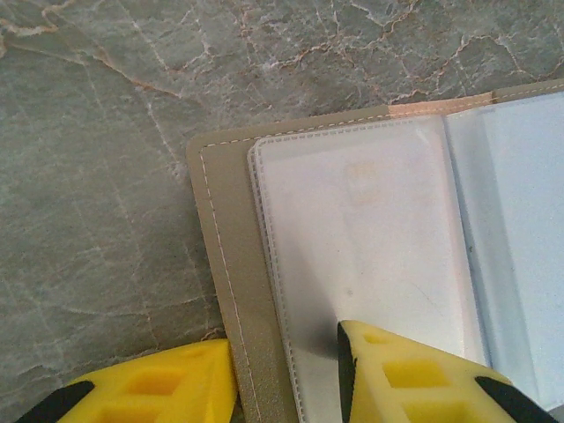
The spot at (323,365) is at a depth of 9.4 cm.
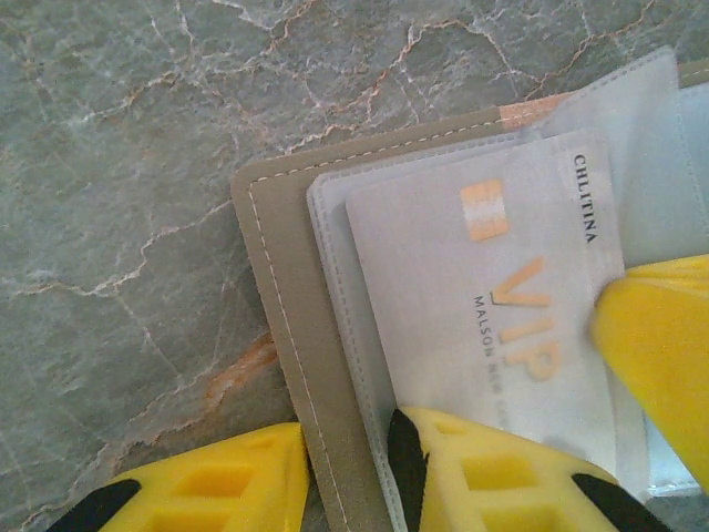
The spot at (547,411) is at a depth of 9.6 cm.
